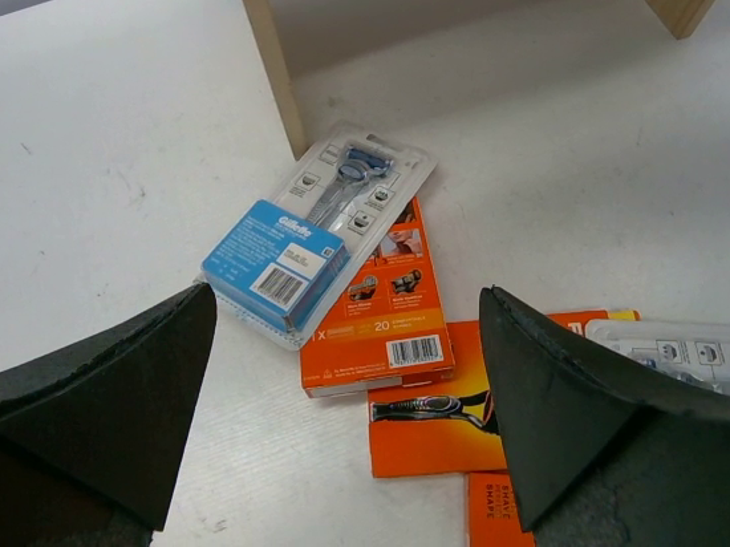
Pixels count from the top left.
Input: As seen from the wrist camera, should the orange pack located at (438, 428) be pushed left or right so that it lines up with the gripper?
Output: Left
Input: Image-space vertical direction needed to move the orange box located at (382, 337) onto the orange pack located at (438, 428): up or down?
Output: Down
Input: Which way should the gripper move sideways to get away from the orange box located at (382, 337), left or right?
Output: Left
